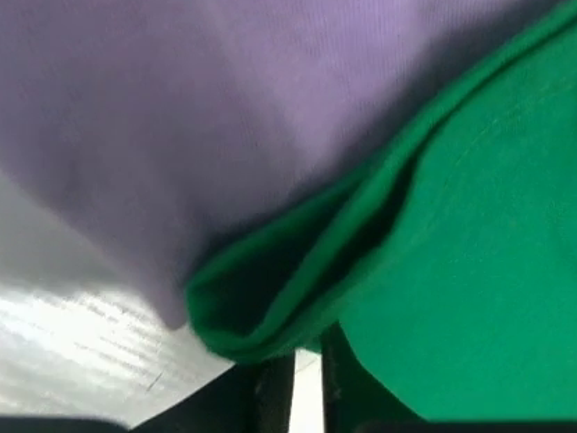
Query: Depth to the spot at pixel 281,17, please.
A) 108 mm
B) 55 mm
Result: A
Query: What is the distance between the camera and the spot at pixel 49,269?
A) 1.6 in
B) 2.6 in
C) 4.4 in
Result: C
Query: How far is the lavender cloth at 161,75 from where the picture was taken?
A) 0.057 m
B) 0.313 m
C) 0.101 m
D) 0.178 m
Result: C
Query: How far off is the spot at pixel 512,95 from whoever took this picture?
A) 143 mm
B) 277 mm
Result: A
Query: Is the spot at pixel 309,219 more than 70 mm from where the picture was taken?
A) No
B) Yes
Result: B
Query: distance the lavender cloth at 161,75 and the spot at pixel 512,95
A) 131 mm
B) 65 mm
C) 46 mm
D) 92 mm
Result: D
